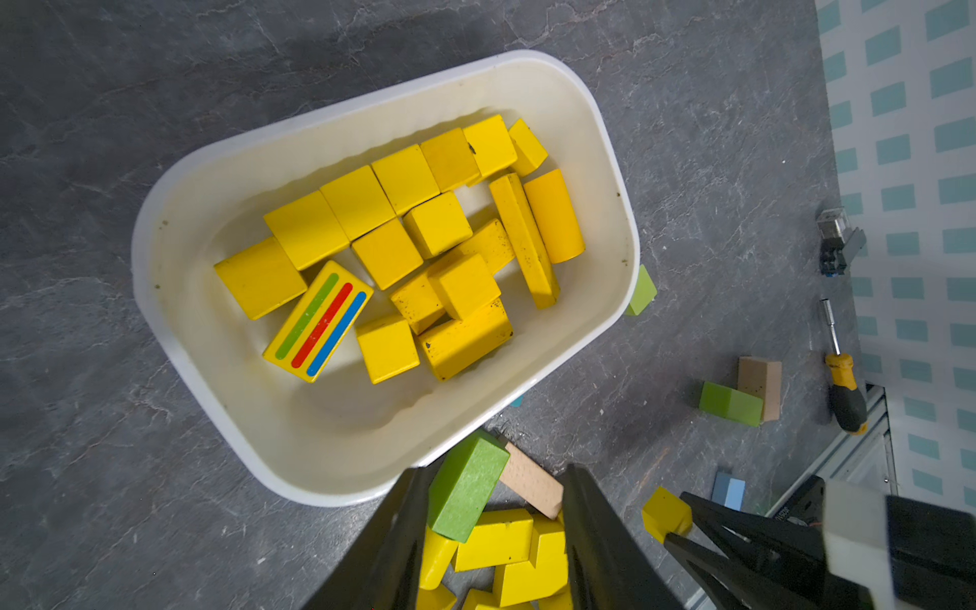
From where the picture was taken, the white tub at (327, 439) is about 195 mm away.
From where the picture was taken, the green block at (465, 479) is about 221 mm away.
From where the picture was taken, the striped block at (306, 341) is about 179 mm away.
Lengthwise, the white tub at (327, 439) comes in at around 245 mm.
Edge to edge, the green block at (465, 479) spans 38 mm.
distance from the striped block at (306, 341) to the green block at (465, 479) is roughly 127 mm
